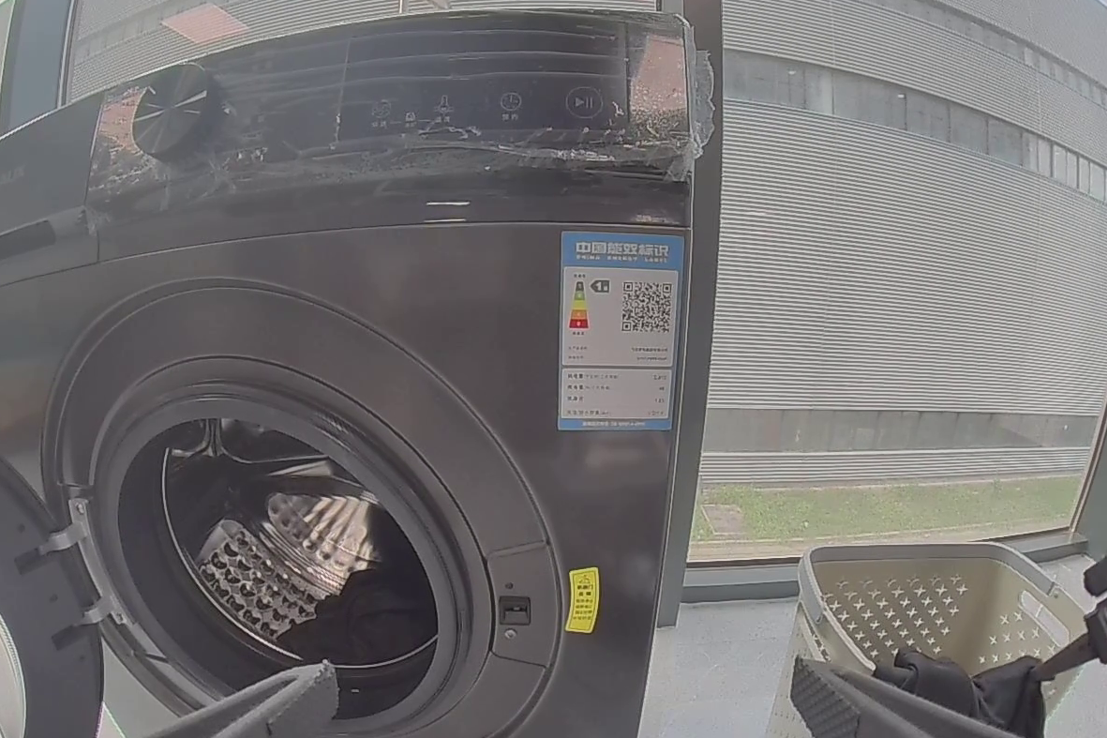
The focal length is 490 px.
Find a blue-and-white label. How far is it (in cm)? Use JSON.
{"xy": [620, 282], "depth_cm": 25.6}
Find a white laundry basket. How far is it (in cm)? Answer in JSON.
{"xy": [981, 607], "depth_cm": 57.3}
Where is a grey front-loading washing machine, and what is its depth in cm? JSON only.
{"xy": [325, 317], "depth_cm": 26.3}
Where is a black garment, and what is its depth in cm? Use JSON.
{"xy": [963, 692], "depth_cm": 34.7}
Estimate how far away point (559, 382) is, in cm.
27.3
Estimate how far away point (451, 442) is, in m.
0.29
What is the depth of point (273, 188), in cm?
23.1
